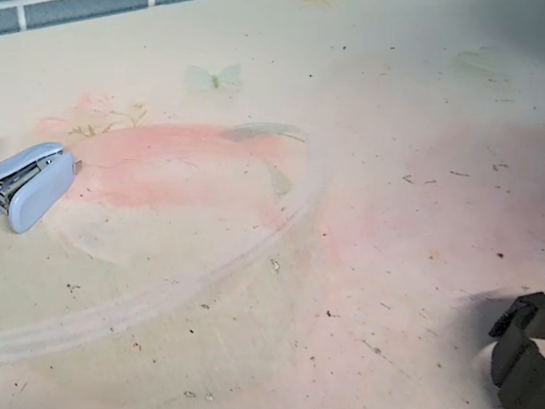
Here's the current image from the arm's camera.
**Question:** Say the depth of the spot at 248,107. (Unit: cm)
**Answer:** 40.5 cm

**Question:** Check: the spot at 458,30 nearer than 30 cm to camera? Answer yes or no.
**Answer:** no

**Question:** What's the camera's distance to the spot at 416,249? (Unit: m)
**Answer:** 0.341 m

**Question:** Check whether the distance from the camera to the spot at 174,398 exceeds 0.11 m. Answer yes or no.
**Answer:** yes

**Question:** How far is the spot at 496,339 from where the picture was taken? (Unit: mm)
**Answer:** 306 mm

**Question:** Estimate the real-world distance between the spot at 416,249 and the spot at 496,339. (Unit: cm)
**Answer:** 5.6 cm

